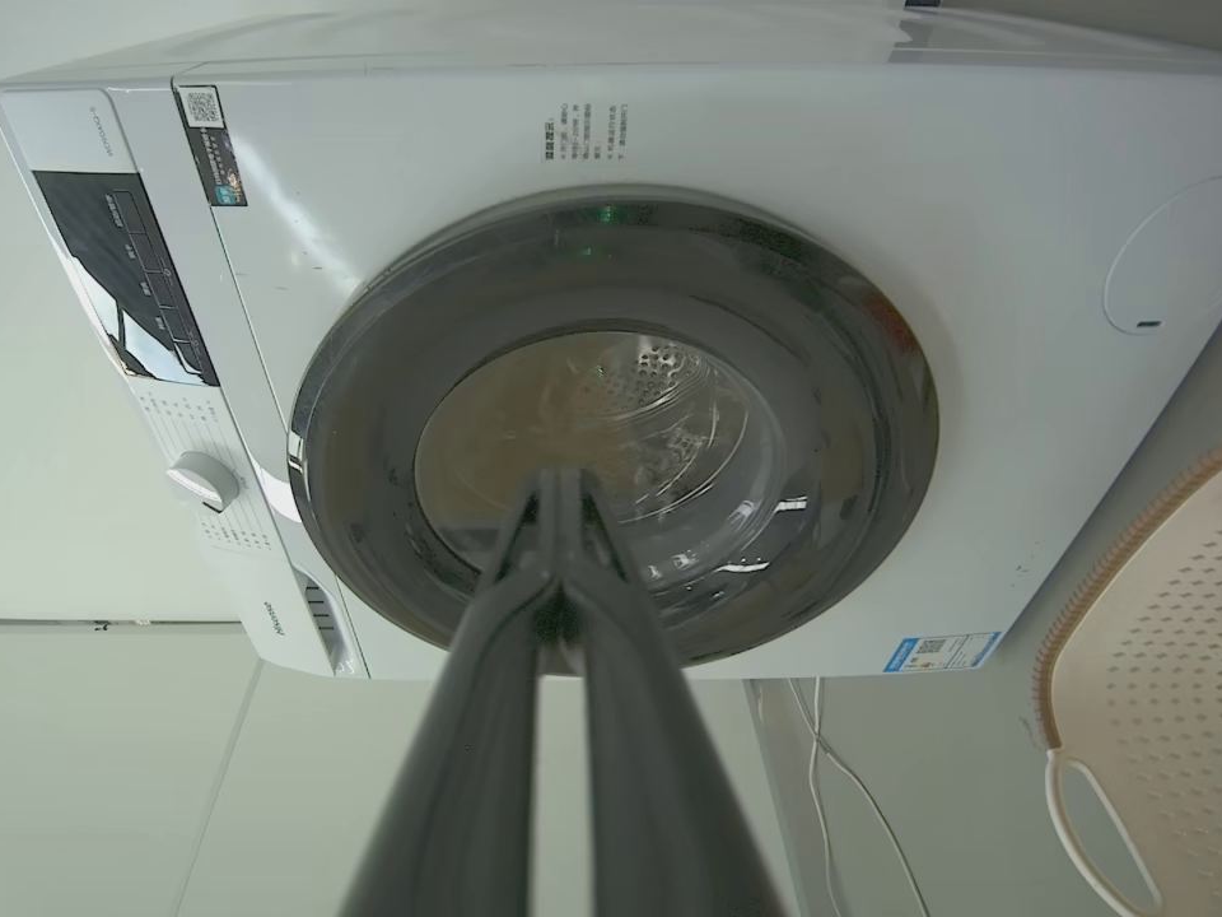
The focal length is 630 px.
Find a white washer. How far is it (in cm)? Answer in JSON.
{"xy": [904, 220], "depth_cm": 38.8}
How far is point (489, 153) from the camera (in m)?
0.361
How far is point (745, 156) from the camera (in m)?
0.363
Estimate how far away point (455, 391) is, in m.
0.470
